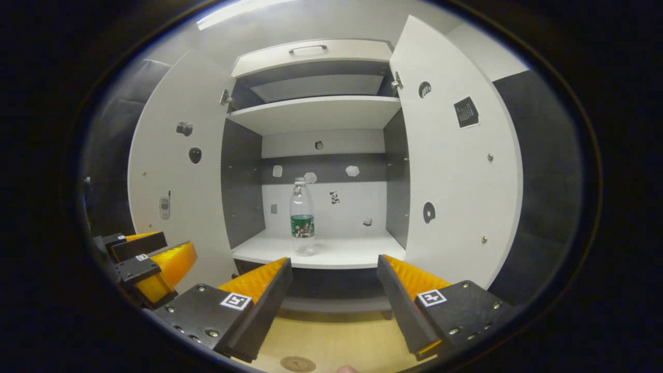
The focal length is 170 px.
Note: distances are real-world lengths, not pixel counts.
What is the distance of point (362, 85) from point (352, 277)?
87.6 cm

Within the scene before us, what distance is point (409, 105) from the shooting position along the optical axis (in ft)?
0.965

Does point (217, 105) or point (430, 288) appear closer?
point (430, 288)

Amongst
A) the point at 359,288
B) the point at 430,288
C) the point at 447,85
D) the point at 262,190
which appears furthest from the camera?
the point at 262,190

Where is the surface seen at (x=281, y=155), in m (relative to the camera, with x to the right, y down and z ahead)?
(-0.210, -0.163, 0.647)

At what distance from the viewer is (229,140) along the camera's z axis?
0.411 metres

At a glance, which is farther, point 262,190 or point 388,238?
point 262,190

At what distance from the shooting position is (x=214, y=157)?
346 millimetres

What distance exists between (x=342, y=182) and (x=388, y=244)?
0.313 meters

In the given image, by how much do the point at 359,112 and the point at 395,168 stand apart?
9.33 inches

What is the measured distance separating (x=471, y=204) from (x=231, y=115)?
589 millimetres

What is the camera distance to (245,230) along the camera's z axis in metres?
0.502

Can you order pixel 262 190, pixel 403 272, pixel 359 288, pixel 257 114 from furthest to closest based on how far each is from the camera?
pixel 262 190
pixel 359 288
pixel 257 114
pixel 403 272

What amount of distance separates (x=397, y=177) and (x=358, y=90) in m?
0.434

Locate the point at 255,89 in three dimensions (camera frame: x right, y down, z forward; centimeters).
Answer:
(-30.2, -44.5, 47.8)

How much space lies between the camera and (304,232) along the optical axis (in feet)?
1.391

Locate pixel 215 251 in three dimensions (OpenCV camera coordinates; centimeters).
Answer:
(-30.1, 17.7, 31.9)

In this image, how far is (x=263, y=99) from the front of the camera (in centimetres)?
57.5

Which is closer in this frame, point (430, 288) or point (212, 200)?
point (430, 288)

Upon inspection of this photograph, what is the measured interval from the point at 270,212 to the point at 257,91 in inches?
22.50

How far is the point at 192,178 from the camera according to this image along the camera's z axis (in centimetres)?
26.6

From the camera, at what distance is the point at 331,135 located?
2.094 ft

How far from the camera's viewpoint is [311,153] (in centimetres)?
64.3
